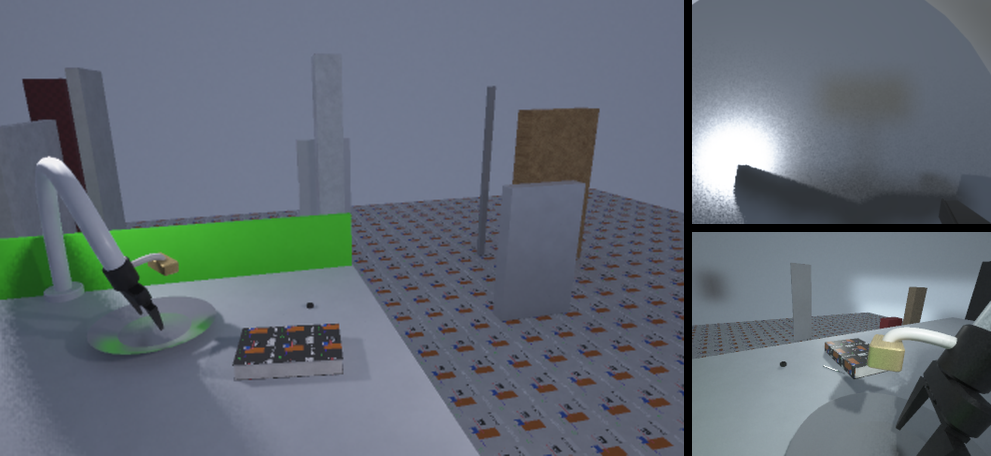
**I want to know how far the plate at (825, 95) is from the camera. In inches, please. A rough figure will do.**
5 inches

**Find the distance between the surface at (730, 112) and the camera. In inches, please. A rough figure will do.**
5 inches

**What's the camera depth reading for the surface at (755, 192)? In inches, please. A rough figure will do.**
5 inches

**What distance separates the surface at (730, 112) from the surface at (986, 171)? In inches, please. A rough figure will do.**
4 inches

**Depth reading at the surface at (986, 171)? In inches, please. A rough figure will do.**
5 inches

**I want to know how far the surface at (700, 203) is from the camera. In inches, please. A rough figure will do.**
5 inches

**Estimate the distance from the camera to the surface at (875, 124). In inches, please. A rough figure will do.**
5 inches

